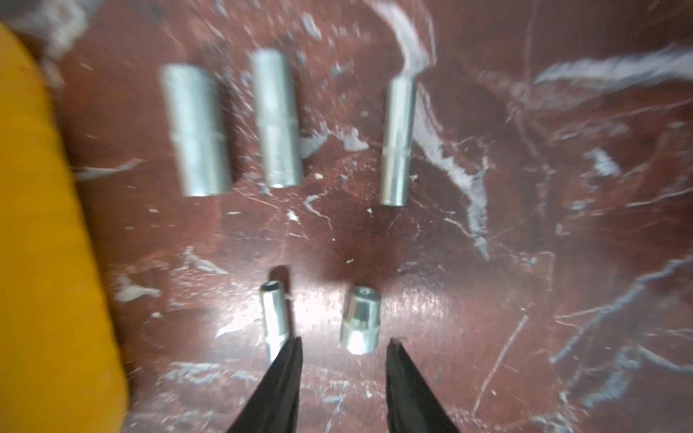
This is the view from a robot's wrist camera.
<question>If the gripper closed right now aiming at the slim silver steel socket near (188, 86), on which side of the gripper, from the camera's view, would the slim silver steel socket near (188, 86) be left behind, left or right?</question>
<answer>left</answer>
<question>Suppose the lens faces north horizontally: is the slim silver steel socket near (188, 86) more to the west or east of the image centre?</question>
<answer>west</answer>
